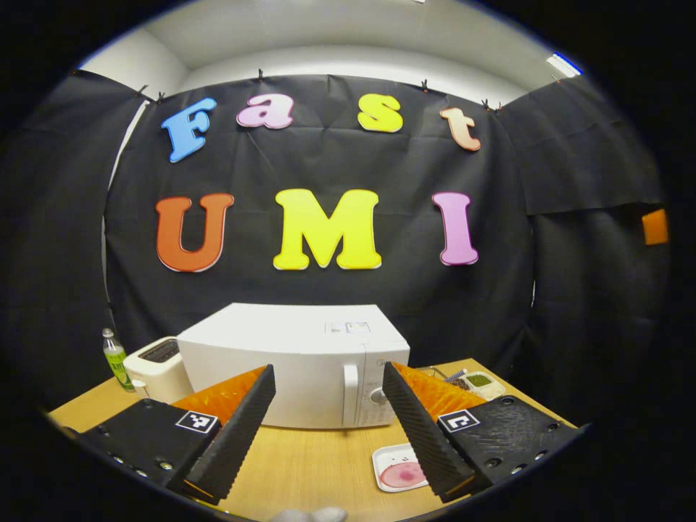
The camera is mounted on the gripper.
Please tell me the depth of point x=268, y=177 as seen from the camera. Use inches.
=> 27.0 inches
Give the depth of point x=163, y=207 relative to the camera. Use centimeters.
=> 59.1 centimeters
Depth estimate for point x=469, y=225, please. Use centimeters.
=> 75.2 centimeters
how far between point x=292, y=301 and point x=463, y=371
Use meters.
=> 0.523 meters
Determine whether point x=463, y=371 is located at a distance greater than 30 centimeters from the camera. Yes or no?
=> yes
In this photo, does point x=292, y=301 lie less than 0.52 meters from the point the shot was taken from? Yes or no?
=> no
